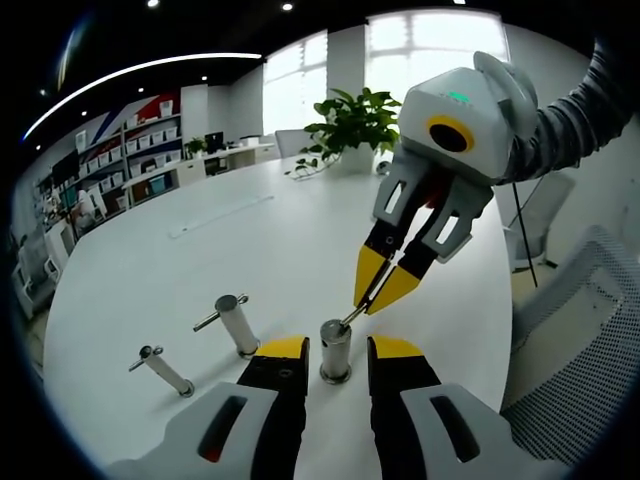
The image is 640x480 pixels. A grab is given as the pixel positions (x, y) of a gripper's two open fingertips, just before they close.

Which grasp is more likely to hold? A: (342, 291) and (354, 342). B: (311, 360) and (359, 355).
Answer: B

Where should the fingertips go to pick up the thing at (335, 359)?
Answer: [[310, 333], [363, 373]]

